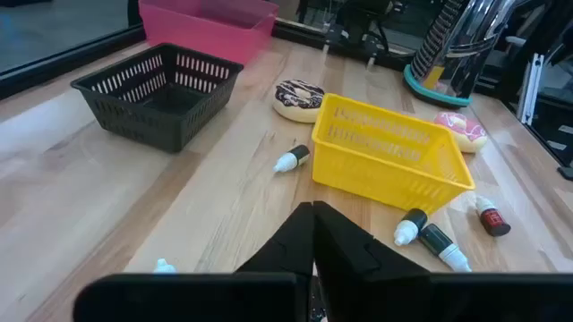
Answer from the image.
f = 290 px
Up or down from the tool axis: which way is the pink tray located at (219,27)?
up

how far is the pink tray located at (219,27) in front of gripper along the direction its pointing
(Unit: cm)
39.4 centimeters

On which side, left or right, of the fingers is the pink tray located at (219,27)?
left

